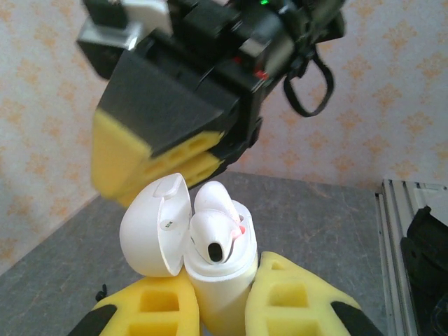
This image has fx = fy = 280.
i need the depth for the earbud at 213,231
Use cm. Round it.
Roughly 7 cm from the viewpoint.
